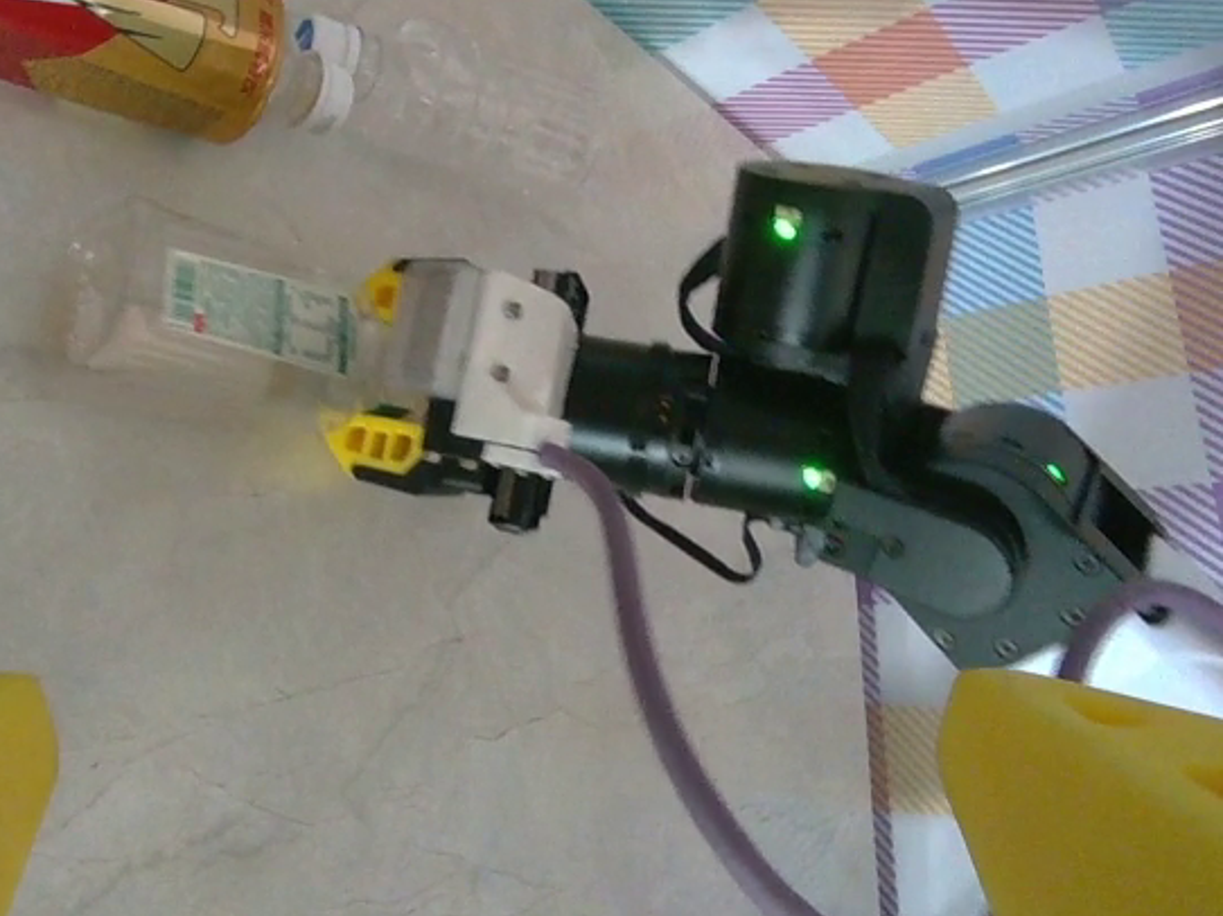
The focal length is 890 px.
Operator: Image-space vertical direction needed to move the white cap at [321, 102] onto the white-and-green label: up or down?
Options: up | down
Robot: down
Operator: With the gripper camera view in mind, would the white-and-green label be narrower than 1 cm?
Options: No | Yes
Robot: No
